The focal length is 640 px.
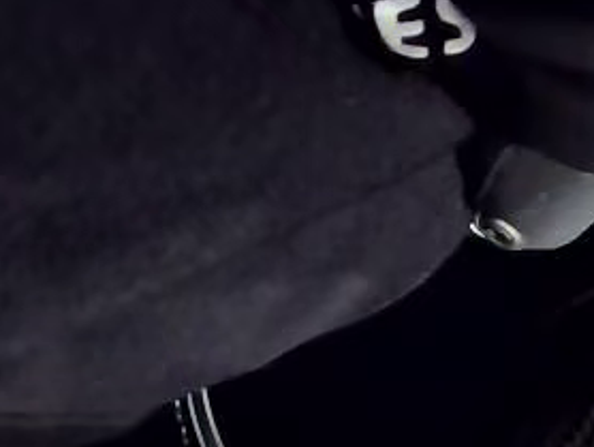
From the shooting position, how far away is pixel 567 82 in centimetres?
8.1

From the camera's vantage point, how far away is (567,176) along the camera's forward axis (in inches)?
3.67

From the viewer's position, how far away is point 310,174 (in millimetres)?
87

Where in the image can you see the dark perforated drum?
[577, 439]

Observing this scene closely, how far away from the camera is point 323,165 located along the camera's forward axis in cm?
8.7

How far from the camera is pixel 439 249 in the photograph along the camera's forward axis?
0.093 meters

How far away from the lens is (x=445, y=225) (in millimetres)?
93
